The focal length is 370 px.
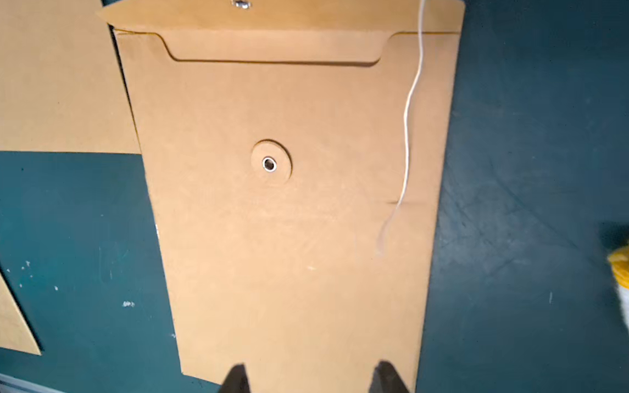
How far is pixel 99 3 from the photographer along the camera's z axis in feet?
0.616

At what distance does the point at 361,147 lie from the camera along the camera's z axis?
0.581 ft

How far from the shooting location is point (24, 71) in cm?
22.3

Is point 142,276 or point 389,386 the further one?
point 142,276

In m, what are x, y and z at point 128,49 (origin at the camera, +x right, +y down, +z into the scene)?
(-0.101, -0.074, 0.194)

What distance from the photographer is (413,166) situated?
0.173 meters

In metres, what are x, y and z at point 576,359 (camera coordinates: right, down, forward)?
(0.127, 0.073, 0.187)

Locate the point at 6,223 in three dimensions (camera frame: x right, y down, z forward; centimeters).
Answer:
(-25.6, 2.1, 30.1)

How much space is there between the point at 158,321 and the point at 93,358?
113mm

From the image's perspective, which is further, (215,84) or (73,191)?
(73,191)

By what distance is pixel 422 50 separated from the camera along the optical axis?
0.151m

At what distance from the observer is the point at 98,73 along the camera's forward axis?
8.13 inches

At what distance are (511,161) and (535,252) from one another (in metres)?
0.043

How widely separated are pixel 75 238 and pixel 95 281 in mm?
37

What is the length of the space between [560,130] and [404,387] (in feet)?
0.384

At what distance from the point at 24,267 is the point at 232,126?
0.260 meters

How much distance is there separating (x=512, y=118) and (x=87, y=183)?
25.6cm

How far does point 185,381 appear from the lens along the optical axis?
0.306m

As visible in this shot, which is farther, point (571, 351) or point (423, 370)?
point (423, 370)

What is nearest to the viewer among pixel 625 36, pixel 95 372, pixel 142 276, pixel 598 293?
pixel 625 36

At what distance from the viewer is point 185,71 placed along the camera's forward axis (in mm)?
189

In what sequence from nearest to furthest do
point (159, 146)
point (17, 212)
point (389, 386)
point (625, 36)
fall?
1. point (389, 386)
2. point (625, 36)
3. point (159, 146)
4. point (17, 212)

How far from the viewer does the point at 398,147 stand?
6.76 inches
